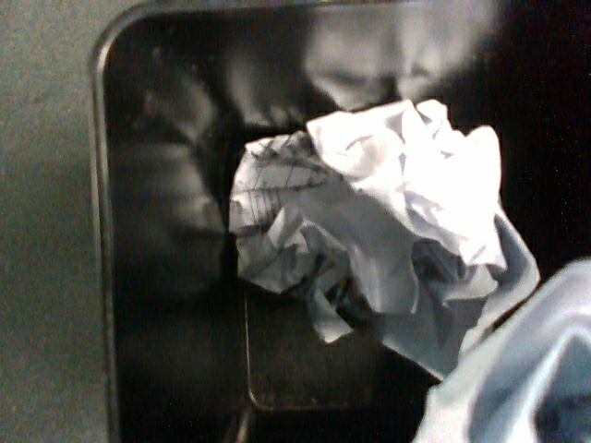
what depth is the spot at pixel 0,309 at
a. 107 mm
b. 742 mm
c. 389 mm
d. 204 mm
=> d
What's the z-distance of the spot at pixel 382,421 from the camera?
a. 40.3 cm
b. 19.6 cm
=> b
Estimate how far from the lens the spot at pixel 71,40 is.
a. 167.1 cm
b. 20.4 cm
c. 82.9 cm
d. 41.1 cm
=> b
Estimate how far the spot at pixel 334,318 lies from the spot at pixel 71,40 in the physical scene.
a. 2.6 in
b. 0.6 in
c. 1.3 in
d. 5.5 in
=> d
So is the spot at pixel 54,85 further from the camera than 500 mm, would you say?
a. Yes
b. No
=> b
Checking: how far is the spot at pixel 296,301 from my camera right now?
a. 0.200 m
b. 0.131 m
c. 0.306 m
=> a
